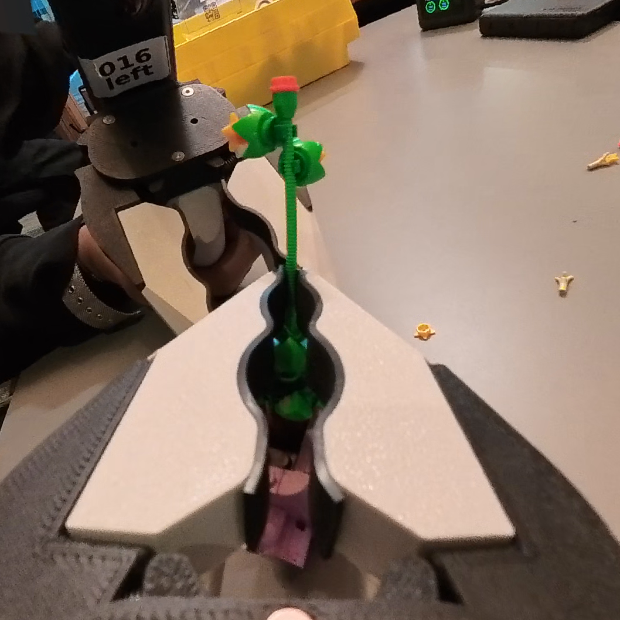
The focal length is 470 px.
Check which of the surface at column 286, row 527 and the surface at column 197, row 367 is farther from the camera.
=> surface at column 286, row 527
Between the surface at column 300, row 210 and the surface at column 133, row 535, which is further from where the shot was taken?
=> surface at column 300, row 210
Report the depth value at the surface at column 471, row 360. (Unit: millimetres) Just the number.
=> 219
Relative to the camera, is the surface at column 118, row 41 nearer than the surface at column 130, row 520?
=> no
